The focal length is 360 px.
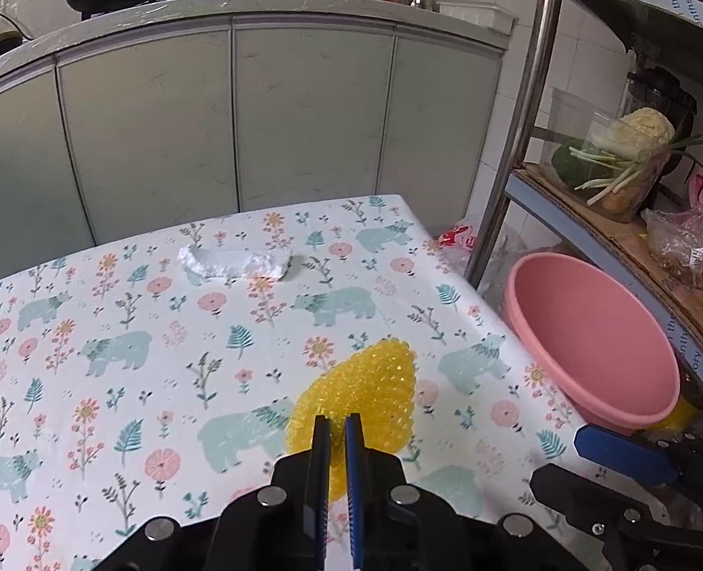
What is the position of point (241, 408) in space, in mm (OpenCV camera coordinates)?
(-69, 75, 209)

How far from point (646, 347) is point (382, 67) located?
2.731ft

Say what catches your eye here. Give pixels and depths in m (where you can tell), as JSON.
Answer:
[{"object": "metal shelf rack", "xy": [524, 106], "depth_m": 0.484}, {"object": "counter", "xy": [224, 12]}, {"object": "pink bin", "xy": [592, 348], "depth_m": 0.400}, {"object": "yellow foam net", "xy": [356, 392]}, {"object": "table", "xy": [76, 383], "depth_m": 0.200}]

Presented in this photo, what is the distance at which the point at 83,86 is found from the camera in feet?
1.744

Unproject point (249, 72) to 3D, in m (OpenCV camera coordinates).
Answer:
(-0.220, -0.489, 0.699)

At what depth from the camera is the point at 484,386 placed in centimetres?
24.0

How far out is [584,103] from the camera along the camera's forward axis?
39.4 centimetres

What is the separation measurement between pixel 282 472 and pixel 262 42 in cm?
84.9

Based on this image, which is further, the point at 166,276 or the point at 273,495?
the point at 166,276

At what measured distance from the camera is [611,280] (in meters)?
0.362

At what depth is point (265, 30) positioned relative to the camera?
64.5cm

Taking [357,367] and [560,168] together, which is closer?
[357,367]

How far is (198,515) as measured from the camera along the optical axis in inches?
5.95

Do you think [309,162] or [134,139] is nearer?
[134,139]

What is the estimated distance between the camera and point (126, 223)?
0.783 m

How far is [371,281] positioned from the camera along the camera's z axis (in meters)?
0.318

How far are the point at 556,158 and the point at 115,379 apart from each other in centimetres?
60.3

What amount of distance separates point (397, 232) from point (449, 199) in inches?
35.23
